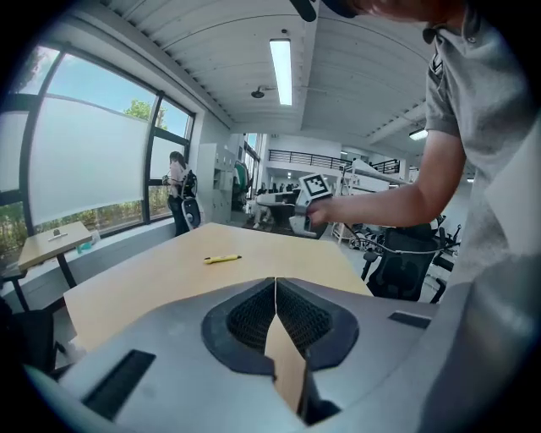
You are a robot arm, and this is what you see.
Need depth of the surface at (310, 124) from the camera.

Its depth is about 2.937m.

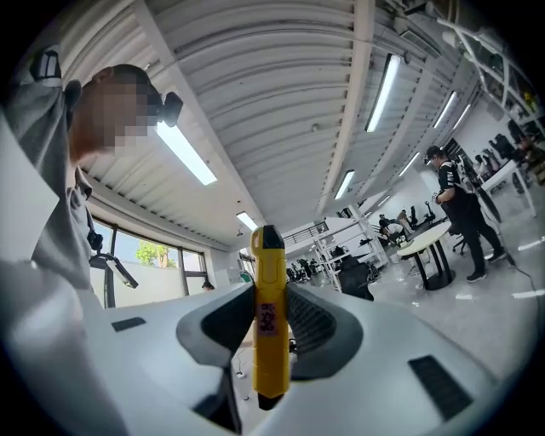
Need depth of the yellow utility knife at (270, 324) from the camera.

Its depth is about 0.097m.

